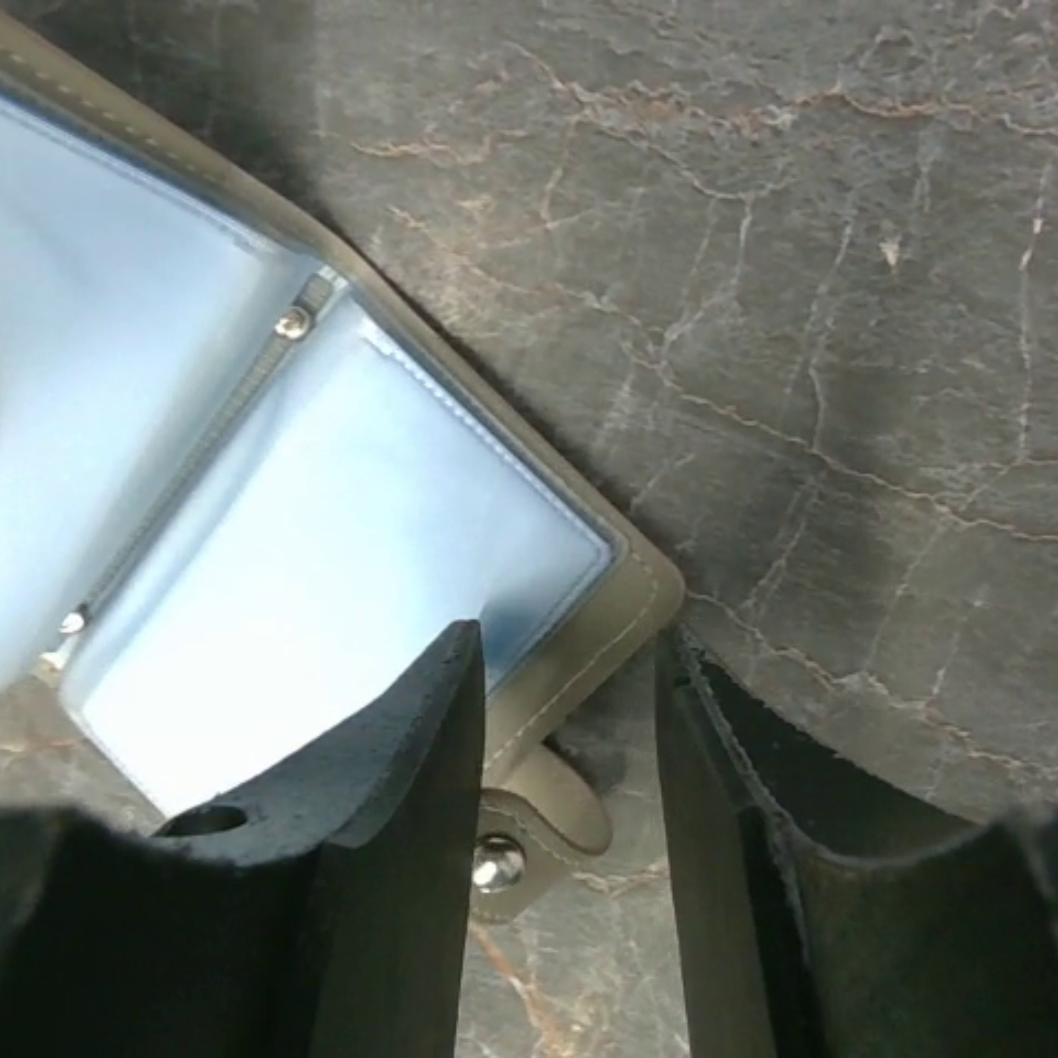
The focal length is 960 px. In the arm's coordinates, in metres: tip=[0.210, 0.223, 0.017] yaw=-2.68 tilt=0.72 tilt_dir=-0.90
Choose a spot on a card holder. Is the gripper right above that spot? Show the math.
Card holder: pixel (256, 490)
Where the gripper would land: (572, 634)
Error right in the image ≈ -0.052 m
Error up in the image ≈ 0.023 m
Image right, in the arm's axes = (cos(yaw), sin(yaw)) = (cos(-2.68), sin(-2.68)) = (-0.895, -0.445)
Image up, in the arm's axes = (-sin(yaw), cos(yaw)) = (0.445, -0.895)
Move = error right · image right + error up · image up = -0.052 · (-0.895, -0.445) + 0.023 · (0.445, -0.895) = (0.057, 0.003) m
New position = tip + move = (0.210, 0.223) + (0.057, 0.003) = (0.267, 0.226) m
Length of the move = √(0.057² + 0.003²) = 0.057 m
Lined up (within 0.02 m)? 0.057 ≥ 0.02, so no
